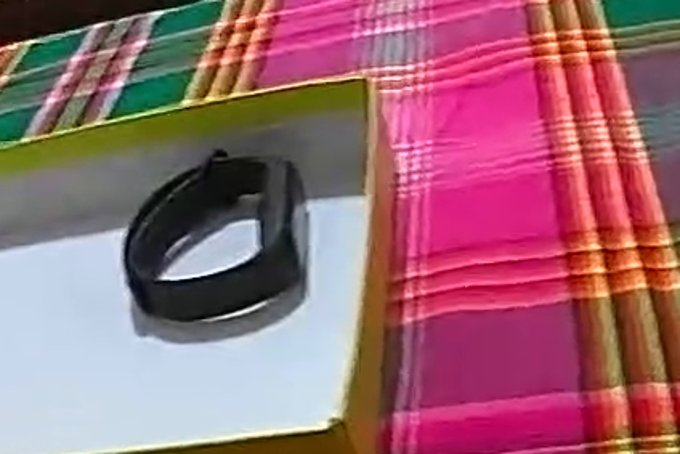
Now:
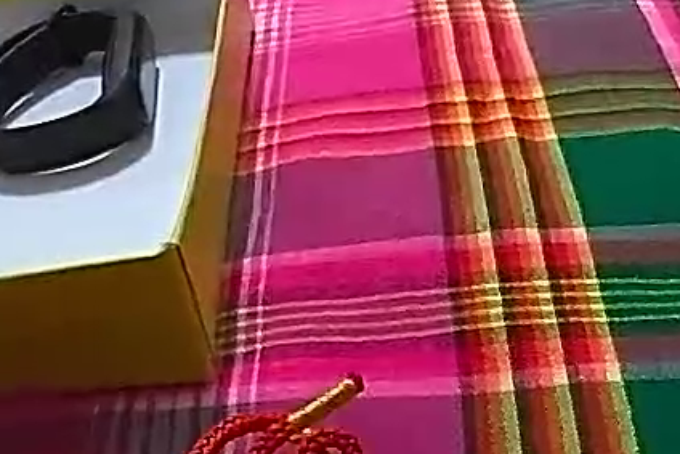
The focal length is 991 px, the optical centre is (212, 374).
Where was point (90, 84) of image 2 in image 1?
[245, 232]
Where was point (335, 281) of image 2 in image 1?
[481, 436]
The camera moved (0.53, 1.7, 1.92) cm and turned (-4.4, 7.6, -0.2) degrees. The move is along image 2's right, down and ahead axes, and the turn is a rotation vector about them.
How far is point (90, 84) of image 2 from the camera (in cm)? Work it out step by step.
Same point in image 1: (245, 232)
Lens distortion: too large to triangulate
Depth ~ 28.6 cm
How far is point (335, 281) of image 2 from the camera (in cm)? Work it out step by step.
Same point in image 1: (481, 436)
Lens distortion: too large to triangulate
Depth ~ 20.8 cm
